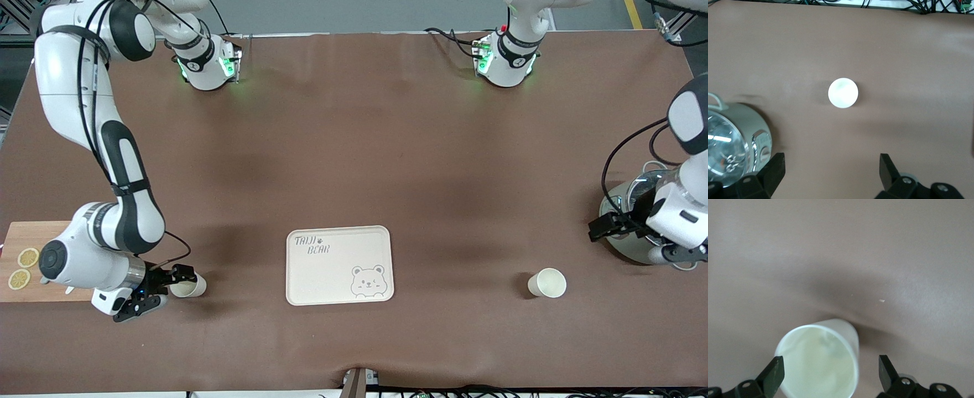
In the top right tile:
The kettle seen at column 731, row 143 lies ahead of the gripper tips, along the gripper axis, by 281mm.
Taken left-right from the claw, the kettle seen at column 731, row 143 is located 305mm to the left.
